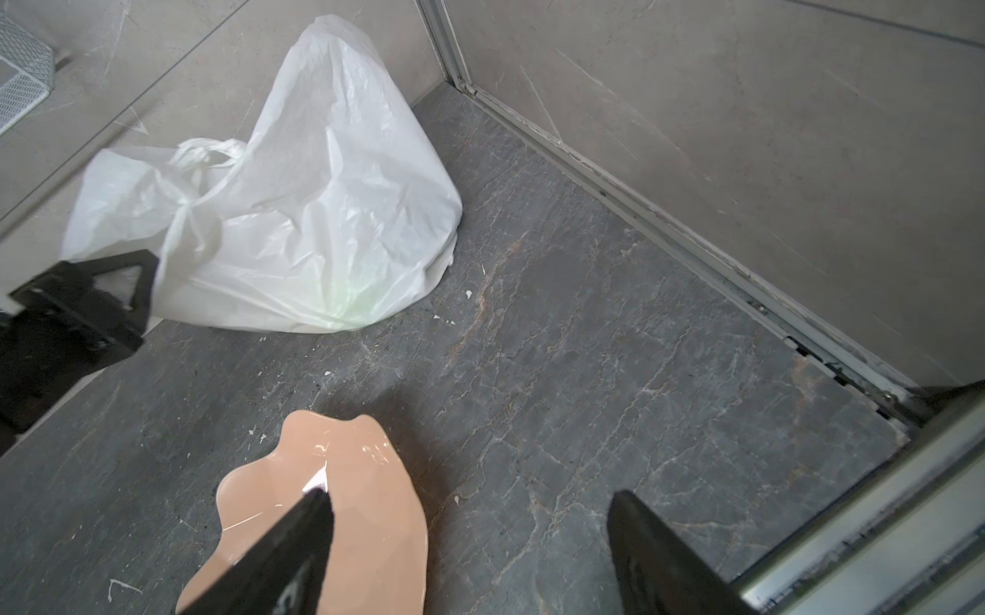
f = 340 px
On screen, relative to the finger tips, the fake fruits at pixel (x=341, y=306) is higher.
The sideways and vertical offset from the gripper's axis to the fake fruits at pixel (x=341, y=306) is 0.15 metres to the left and 0.09 metres down.
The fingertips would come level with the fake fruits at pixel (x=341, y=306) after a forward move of 0.30 metres.
